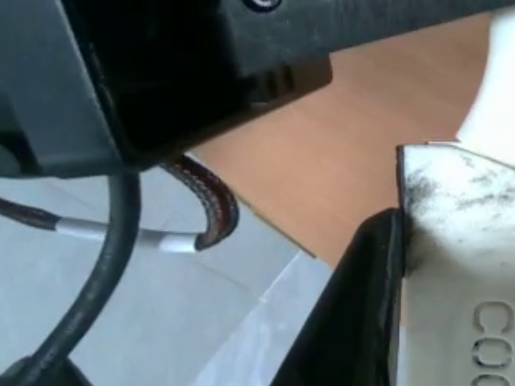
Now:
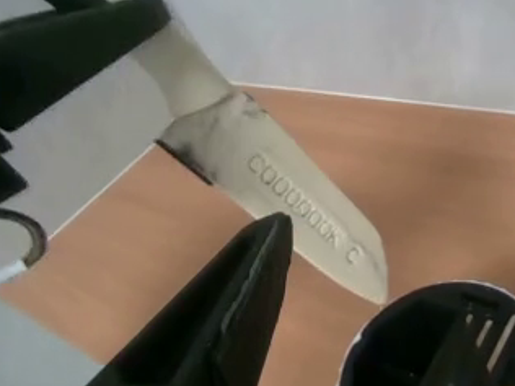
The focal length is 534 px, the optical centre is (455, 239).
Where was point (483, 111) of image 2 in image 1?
out of view
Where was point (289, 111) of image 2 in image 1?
out of view
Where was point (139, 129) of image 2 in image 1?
out of view
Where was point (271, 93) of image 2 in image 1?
out of view
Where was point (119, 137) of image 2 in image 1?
out of view
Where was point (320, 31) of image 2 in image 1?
out of view
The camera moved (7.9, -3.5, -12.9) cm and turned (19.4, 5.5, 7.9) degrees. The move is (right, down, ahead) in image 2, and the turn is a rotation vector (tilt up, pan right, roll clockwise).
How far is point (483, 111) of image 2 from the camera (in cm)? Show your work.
Match in image 1: out of view, so can't triangulate
Depth by eye ≈ 84.1 cm
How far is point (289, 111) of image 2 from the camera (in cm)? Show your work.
Match in image 1: out of view, so can't triangulate
Depth by eye ≈ 103.7 cm
